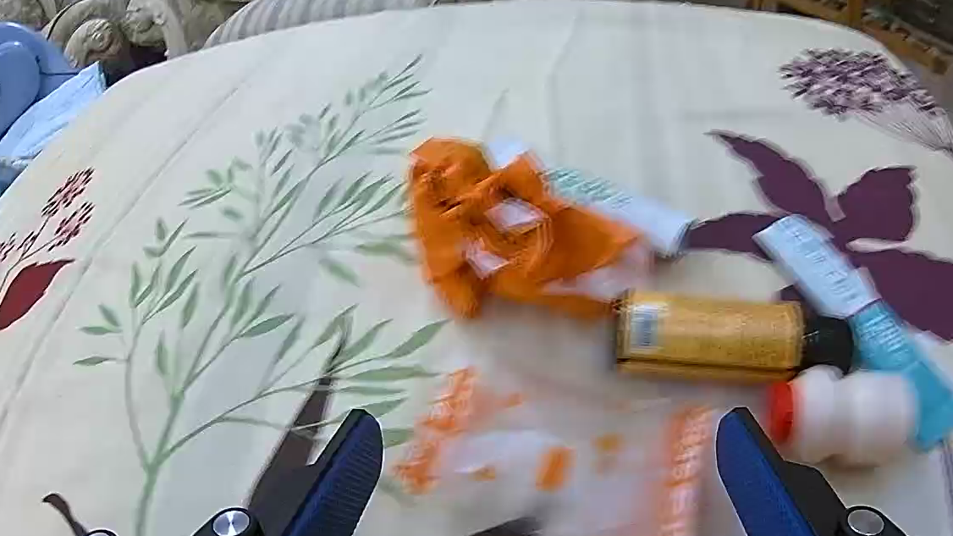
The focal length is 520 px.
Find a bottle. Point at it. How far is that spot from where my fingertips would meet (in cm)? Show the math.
Where the fingertips would meet: pixel (549, 418), depth ~ 13.1 cm
Bottle: pixel (664, 334), depth ~ 13.4 cm
Forward = object depth - fingertip depth = 13.4 - 13.1 = 0.3 cm
Right of the fingertips ~ 3.0 cm
Down from the fingertips ~ -2.1 cm
Total distance = sqrt(forward**2 + right**2 + down**2) = sqrt(0.3**2 + 3.0**2 + (-2.1)**2) = 3.7 cm
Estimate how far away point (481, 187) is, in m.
0.144
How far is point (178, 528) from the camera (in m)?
0.117
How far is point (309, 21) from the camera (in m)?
0.856
